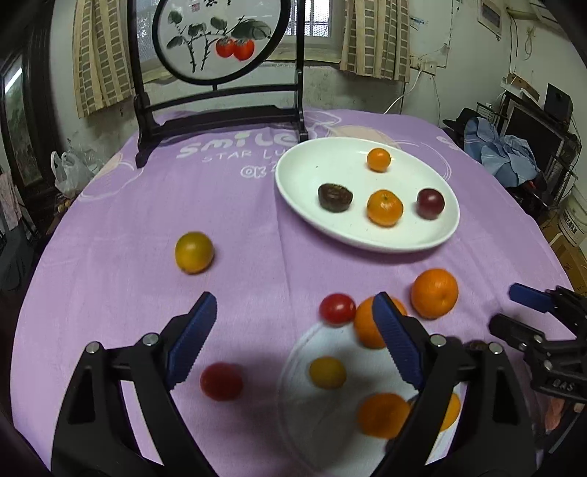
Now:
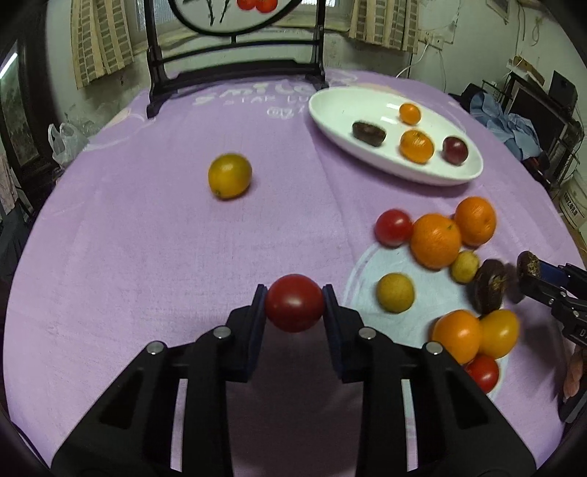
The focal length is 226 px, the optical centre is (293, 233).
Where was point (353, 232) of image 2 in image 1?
[299, 312]
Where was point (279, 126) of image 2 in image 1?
[249, 189]
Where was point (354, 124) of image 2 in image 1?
[320, 187]
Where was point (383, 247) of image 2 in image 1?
[326, 326]
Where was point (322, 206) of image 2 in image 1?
[273, 284]
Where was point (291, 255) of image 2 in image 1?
[239, 333]
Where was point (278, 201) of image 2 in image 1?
[235, 278]
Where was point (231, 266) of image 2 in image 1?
hidden
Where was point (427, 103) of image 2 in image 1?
[413, 143]
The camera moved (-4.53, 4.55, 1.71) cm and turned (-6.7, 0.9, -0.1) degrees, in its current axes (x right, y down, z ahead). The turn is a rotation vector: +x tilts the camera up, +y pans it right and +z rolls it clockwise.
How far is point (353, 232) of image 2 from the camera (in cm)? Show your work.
Match in image 1: (299, 312)
Lens distortion: small
With the camera's turn undone = (299, 312) rotated by (6.7, -0.9, 0.1) degrees = (295, 283)
Shift in x = 295 - 353 = -58 px
Pixels from centre = 295 - 293 = 2 px
Depth = (focal length × move right - pixels from centre × move ahead) / shift = (226 × (-4.53) - 2 × 1.71) / (-58) = (-1023.78 - 3.42) / (-58) = -1027.2 / (-58) = 17.7 cm
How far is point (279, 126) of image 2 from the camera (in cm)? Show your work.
Match in image 1: (249, 189)
Lens distortion: too large to triangulate
Depth ≈ 26.9 cm
